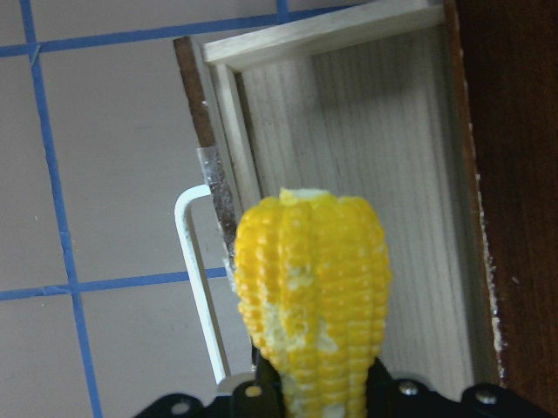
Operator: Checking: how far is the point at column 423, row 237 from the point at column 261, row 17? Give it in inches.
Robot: Around 10.0 inches.
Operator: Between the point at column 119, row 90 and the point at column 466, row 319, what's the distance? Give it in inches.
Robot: The distance is about 14.3 inches.
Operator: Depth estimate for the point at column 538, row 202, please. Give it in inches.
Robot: Looks like 7.6 inches.
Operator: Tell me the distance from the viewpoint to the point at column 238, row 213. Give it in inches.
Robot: Roughly 9.0 inches from the viewpoint.
